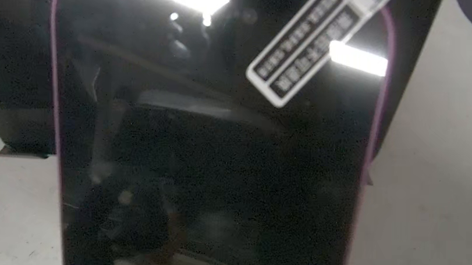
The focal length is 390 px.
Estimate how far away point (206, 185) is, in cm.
9.0
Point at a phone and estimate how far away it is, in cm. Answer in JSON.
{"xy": [211, 176], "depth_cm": 8.9}
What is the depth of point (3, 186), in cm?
21.1
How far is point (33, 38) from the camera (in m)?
0.14
